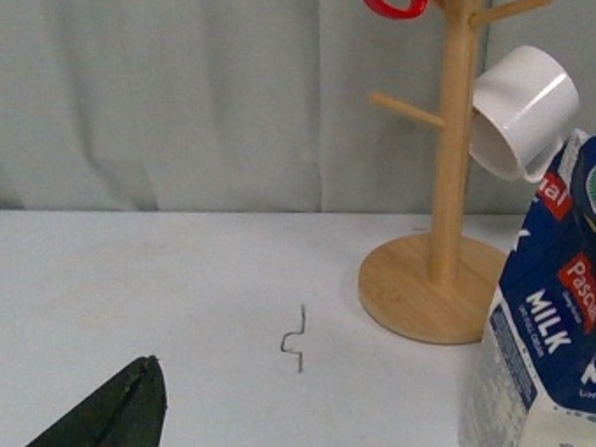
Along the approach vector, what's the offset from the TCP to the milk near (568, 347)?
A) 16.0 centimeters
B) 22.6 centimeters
A
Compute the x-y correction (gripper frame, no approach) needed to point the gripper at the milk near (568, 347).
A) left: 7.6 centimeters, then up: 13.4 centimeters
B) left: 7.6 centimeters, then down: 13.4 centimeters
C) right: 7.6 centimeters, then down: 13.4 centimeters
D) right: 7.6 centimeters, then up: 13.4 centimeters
C
